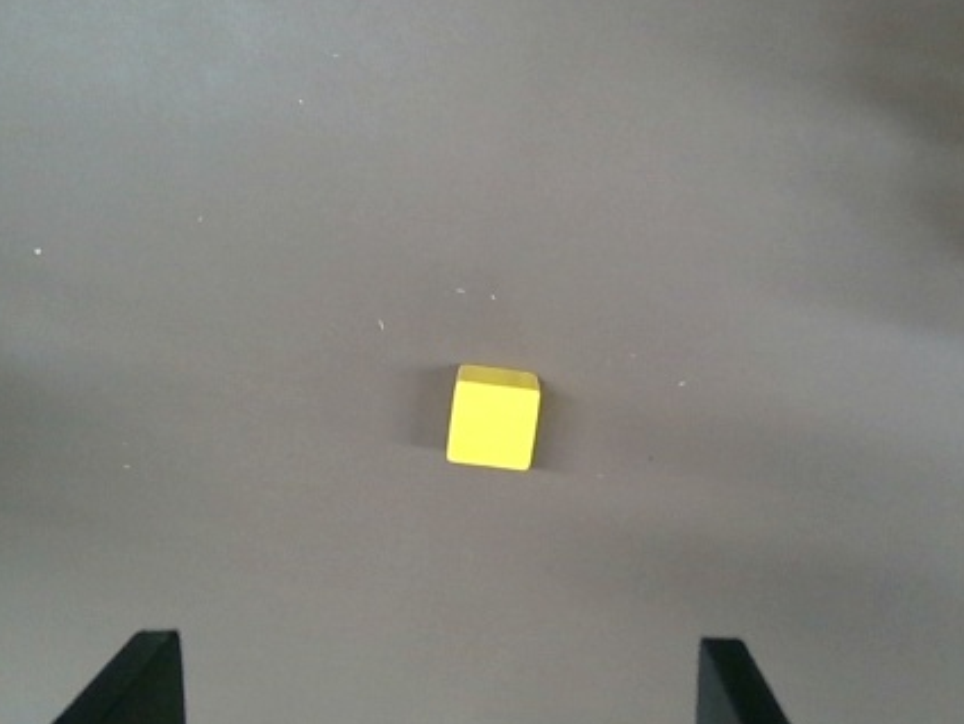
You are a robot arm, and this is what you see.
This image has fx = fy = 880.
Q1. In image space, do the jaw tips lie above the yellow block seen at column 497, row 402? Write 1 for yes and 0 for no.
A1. 0

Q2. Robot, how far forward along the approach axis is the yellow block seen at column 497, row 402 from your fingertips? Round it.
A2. 14 in

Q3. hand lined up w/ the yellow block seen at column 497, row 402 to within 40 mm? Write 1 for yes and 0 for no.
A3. 1

